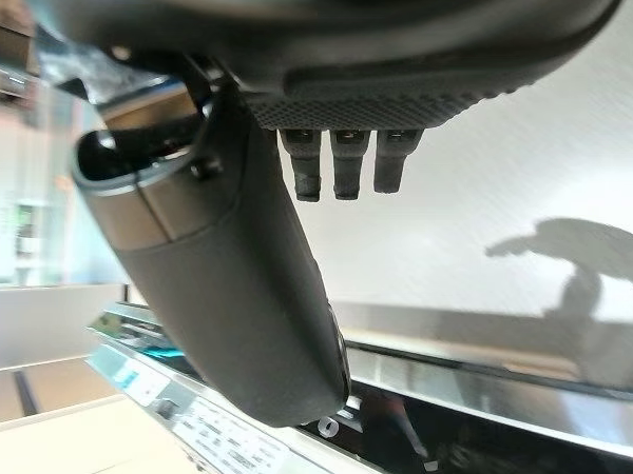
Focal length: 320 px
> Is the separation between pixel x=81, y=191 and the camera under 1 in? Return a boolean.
False
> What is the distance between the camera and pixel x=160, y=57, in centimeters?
5.4 cm.
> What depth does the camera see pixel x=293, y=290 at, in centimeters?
7.5 cm.
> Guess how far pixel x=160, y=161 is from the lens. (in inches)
2.2 in.
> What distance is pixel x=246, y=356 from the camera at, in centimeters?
7.8 cm.
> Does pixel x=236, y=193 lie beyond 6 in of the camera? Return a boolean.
False
